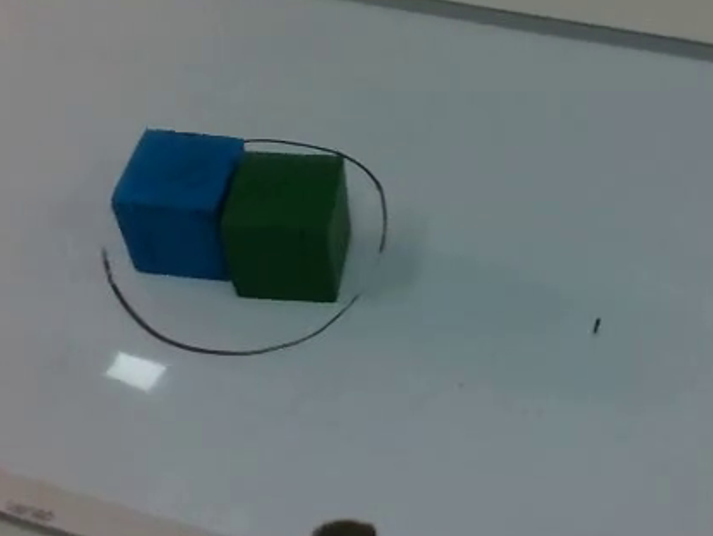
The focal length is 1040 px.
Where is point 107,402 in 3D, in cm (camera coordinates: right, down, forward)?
(-11.0, 6.0, 47.0)

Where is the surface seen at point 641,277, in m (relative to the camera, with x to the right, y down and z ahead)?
(0.135, 0.004, 0.489)

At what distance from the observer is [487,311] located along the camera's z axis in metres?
0.483

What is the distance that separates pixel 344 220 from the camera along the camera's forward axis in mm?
497

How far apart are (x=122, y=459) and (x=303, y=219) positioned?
12.8cm

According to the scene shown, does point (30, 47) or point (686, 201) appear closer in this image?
point (686, 201)

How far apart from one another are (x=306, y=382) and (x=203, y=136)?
129mm

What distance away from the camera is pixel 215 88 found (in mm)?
614

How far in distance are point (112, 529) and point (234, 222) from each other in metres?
0.139

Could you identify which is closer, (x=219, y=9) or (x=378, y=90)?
(x=378, y=90)

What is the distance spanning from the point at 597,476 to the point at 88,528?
0.207 metres

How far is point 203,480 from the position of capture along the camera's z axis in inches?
17.25

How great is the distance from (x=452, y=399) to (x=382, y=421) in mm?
32

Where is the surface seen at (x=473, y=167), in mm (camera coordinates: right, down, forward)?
(62, -53, 551)

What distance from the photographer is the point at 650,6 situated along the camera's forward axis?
0.642 meters

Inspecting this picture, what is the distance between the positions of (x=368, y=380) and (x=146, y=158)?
147 millimetres

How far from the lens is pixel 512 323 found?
0.477 meters

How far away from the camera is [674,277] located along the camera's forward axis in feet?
1.600

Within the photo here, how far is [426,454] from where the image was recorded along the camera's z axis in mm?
435

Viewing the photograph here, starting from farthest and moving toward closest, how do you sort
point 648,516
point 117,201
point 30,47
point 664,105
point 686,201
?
point 30,47 → point 664,105 → point 686,201 → point 117,201 → point 648,516

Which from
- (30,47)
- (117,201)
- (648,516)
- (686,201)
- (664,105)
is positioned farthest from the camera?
(30,47)

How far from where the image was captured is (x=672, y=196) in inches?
20.58

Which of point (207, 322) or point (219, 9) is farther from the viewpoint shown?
point (219, 9)
